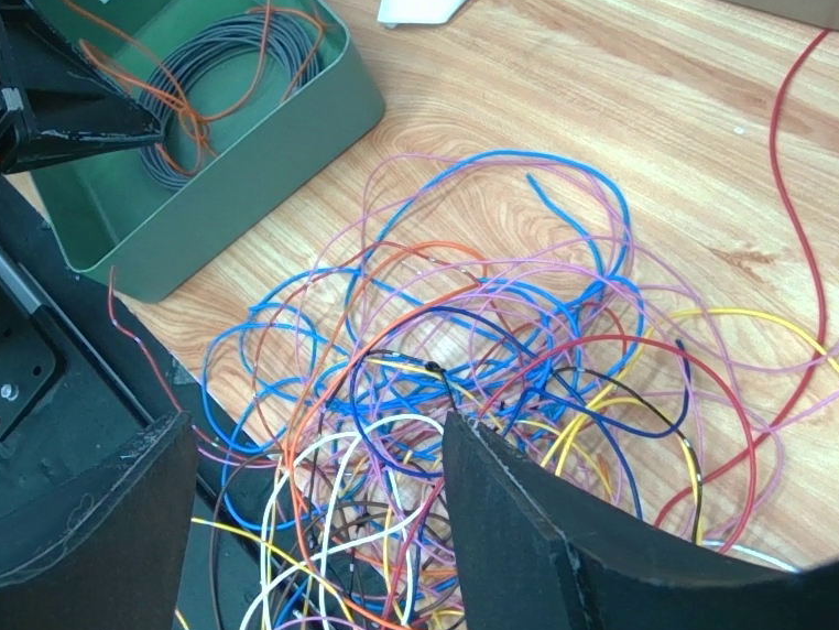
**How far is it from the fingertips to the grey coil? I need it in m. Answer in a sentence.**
The separation between the fingertips and the grey coil measures 0.365 metres.

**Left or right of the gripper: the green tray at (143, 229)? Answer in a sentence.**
To line up with the green tray, the gripper must shift left.

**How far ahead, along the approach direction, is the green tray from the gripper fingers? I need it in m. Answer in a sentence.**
Ignoring sideways offset, the green tray is ahead of the fingertips along the gripper's pointing direction by 0.194 metres.

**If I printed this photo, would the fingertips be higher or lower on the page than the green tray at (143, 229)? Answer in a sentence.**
In the photo, the fingertips appear lower than the green tray at (143, 229).

